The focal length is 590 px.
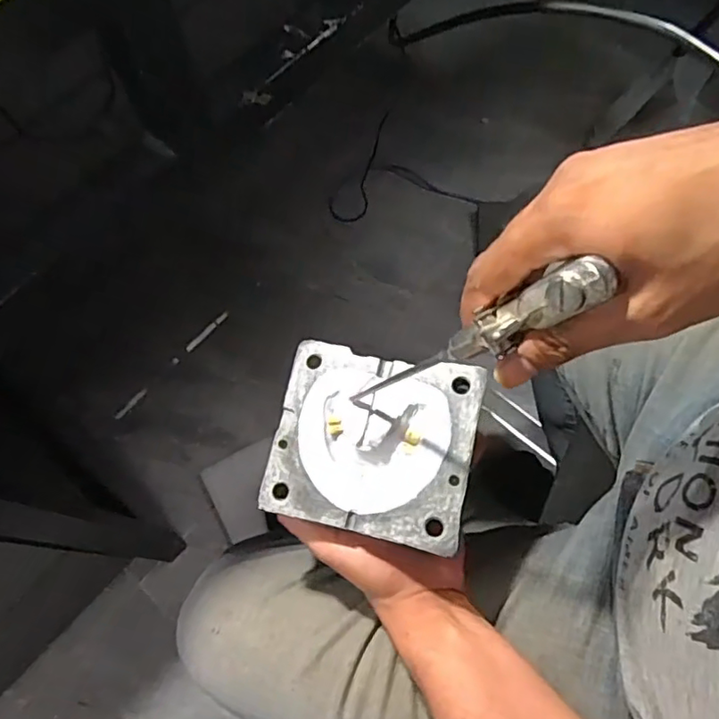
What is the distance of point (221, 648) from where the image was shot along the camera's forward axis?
412 mm

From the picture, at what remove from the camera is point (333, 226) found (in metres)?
1.093

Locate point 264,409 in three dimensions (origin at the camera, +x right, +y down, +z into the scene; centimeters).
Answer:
(-16.3, 8.7, 100.7)

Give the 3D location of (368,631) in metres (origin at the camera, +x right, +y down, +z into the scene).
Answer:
(0.006, 0.181, 0.390)

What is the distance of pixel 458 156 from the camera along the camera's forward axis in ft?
3.882

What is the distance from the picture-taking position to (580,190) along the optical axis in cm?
21.6

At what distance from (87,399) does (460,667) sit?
0.772 meters

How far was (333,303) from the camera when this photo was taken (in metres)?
1.069

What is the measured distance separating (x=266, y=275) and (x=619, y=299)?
0.890m

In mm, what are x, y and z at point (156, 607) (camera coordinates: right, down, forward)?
(-292, 356, 843)

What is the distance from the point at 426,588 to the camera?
0.371m

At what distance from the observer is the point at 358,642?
0.388 meters

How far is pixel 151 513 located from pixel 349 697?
1.994ft

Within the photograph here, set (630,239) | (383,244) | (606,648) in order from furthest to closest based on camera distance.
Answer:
(383,244) > (606,648) > (630,239)

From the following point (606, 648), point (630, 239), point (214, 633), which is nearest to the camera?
point (630, 239)

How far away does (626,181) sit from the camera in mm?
209

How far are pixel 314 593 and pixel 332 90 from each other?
0.971 meters

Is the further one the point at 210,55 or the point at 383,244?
the point at 383,244

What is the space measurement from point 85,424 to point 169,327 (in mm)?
208

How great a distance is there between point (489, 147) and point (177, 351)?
0.742m

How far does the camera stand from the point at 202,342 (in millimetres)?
1014

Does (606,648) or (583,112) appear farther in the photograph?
(583,112)

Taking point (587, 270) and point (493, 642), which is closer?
point (587, 270)
